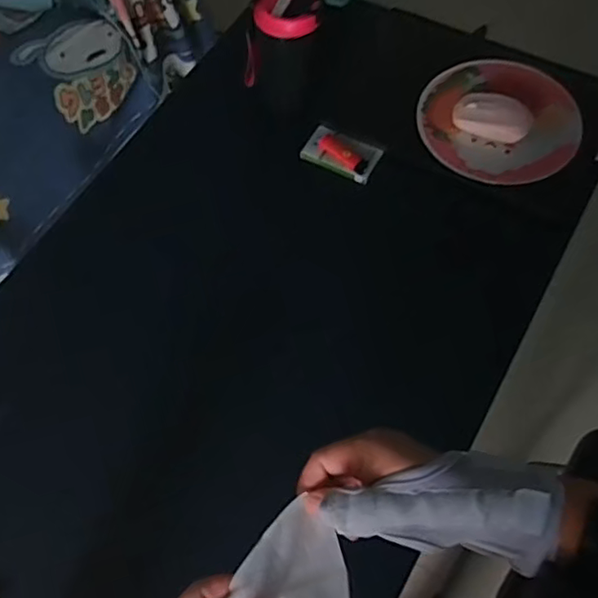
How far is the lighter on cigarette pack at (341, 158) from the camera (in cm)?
80.4
